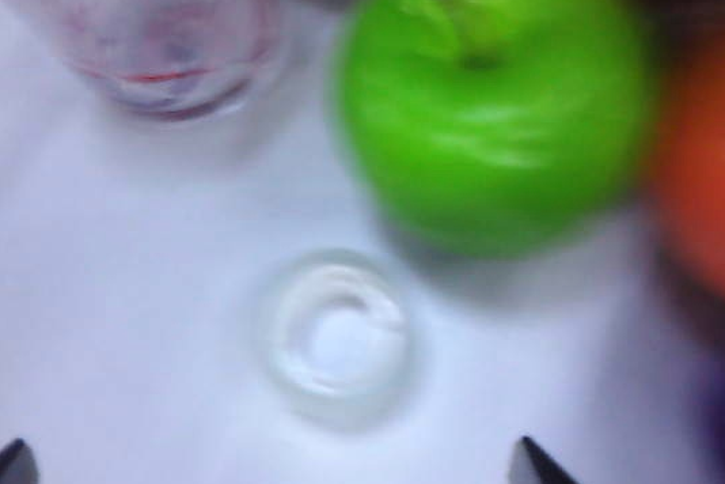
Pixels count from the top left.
* **the green apple near (496, 65) target offset from the jaw tips:** 4.4 cm to the right, 3.7 cm up, 7.1 cm forward
